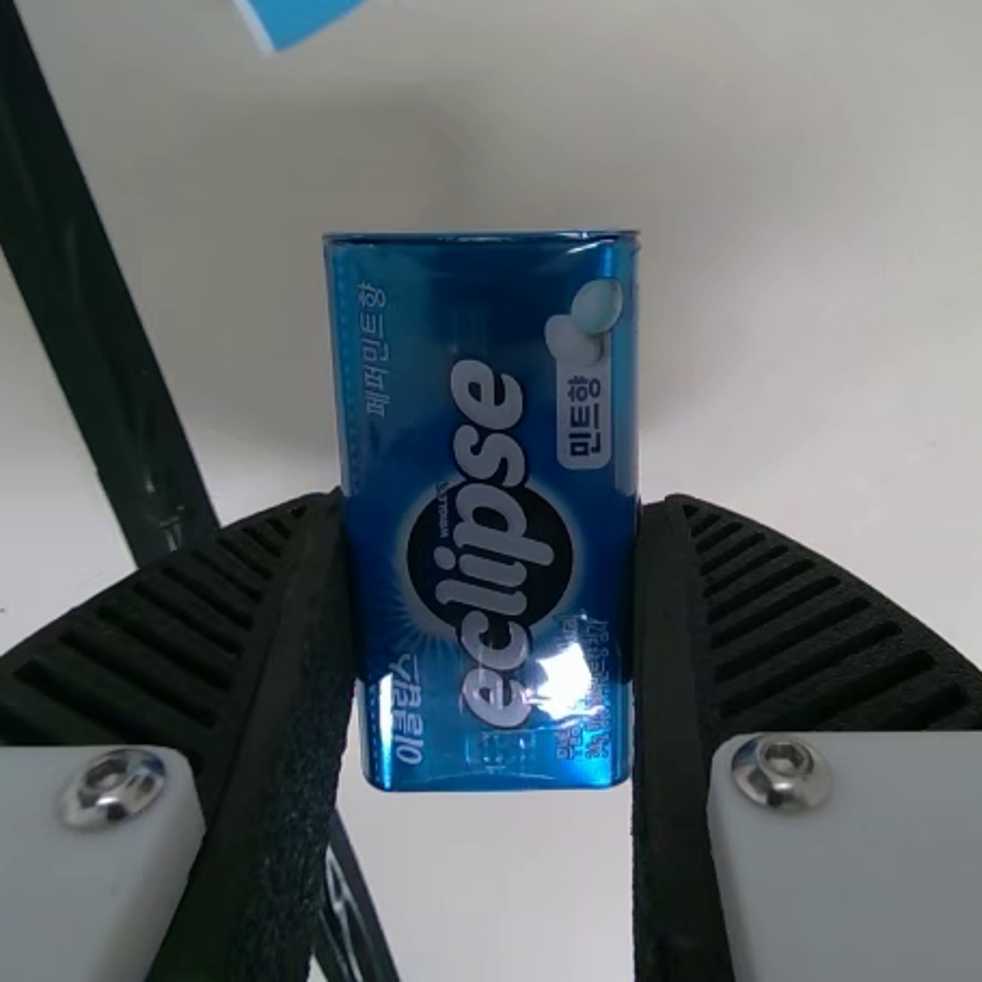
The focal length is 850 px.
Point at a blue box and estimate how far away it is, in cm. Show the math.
Pixel: (486, 376)
Edges: (481, 233), (491, 788)
Size in the image = sqrt((491 - 481)**2 + (788 - 233)**2) = 555 px
Actual size ~ 7.2 cm
Distance = focal length * actual size / size in the image = 850 * 7.2 / 555 = 11.0 cm
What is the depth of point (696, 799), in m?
0.068
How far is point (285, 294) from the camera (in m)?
0.156
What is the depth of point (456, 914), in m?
0.188
